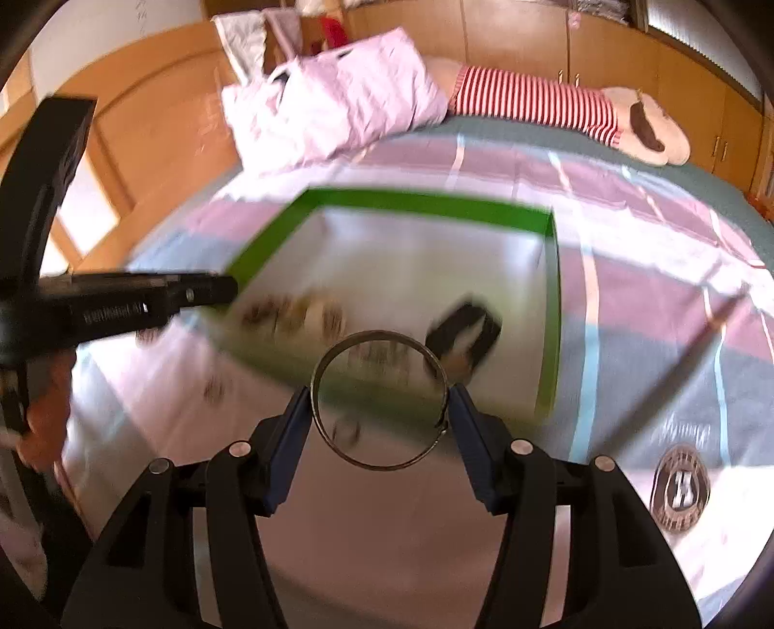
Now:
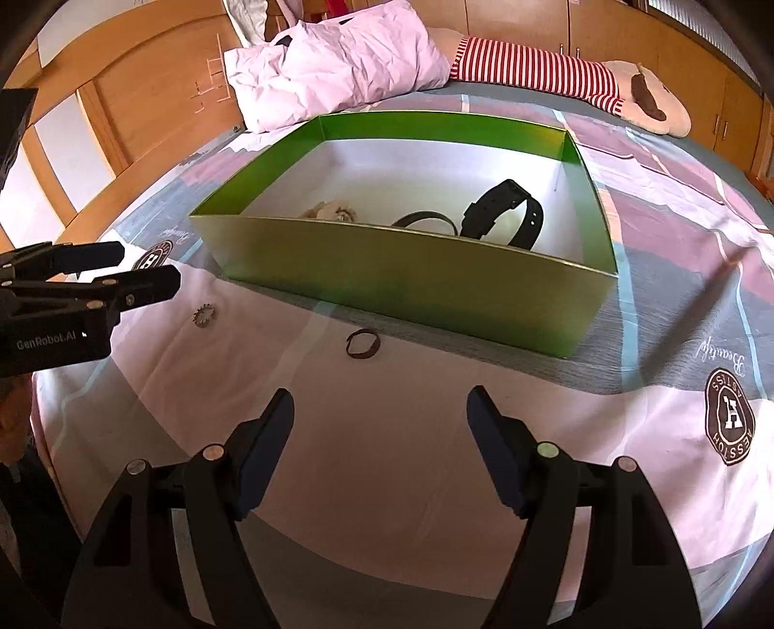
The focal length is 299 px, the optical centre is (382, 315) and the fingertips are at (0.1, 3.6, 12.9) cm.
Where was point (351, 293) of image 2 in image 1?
[334, 386]
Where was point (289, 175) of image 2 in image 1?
[283, 253]
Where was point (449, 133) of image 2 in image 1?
[435, 212]
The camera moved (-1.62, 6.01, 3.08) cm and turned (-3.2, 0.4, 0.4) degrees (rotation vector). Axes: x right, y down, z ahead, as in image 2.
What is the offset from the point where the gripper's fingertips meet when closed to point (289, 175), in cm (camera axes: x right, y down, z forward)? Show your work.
Same point in image 1: (283, 253)
Lens distortion: too large to triangulate
Estimated depth ≈ 27.7 cm
Right of the camera ≈ -9.7 cm
Down from the camera ≈ -14.6 cm
Offset = (right, down, depth) - fingertips = (-9.7, -14.6, 27.7) - (0.1, 3.6, 12.9) = (-9.8, -18.2, 14.8) cm
Between the fingers? no
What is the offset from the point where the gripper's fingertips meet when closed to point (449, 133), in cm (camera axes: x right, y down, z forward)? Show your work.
Same point in image 1: (435, 212)
Lens distortion: too large to triangulate
Estimated depth ≈ 25.4 cm
Right of the camera ≈ 6.8 cm
Down from the camera ≈ -18.2 cm
Offset = (right, down, depth) - fingertips = (6.8, -18.2, 25.4) - (0.1, 3.6, 12.9) = (6.7, -21.8, 12.5) cm
Between the fingers? no
